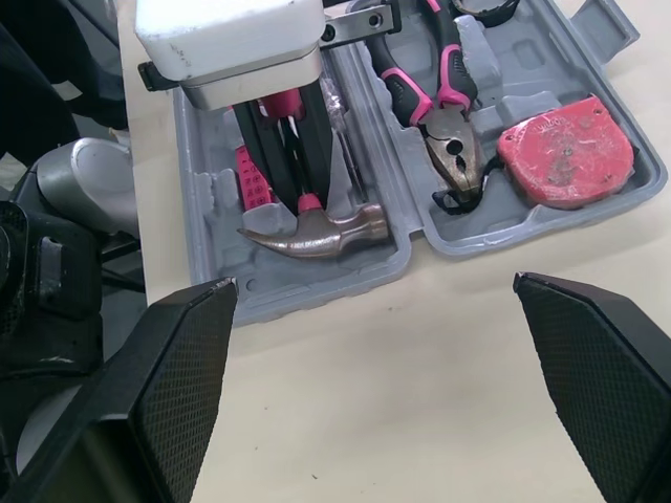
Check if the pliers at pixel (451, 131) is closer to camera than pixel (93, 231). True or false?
true
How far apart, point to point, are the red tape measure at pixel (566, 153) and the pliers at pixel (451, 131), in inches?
2.3
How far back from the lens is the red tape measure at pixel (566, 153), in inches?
8.1
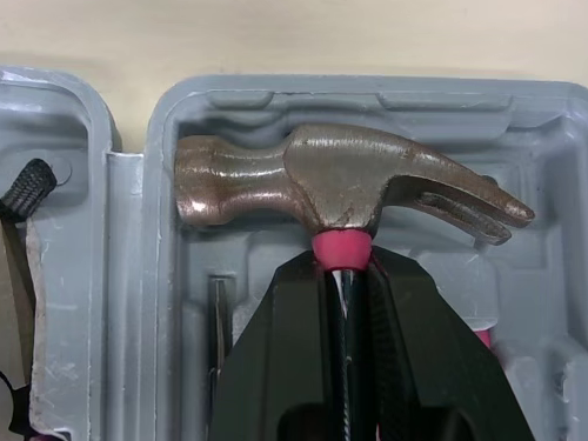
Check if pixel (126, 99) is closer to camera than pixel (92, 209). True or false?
false
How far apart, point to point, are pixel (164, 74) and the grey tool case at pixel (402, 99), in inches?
2.7
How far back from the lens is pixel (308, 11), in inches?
5.3
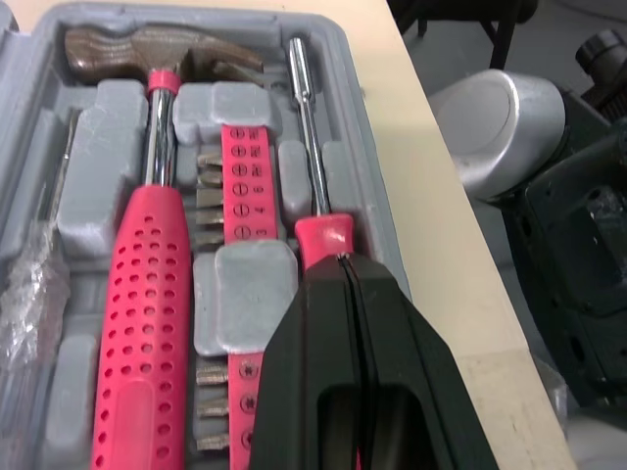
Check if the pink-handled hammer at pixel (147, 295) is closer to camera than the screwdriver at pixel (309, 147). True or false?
true
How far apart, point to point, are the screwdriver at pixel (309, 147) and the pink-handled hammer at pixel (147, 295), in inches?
2.7
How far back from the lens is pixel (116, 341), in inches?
3.5
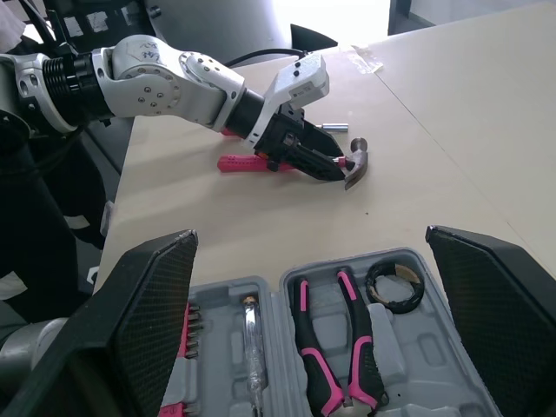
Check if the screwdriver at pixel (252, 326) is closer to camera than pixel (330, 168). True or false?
true
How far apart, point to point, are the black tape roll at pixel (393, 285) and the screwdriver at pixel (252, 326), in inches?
4.6
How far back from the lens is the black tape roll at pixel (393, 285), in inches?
10.7
